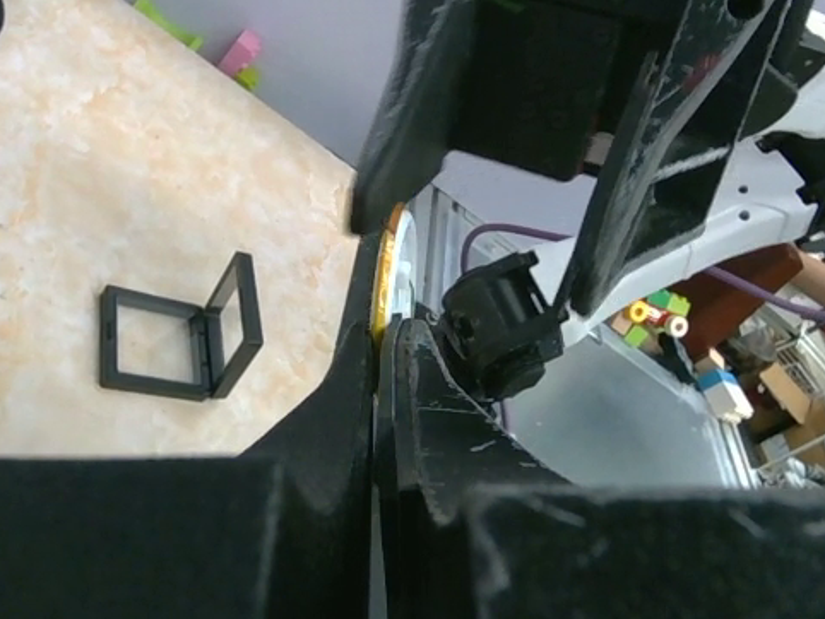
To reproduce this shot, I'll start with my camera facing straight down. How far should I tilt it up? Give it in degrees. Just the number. 56
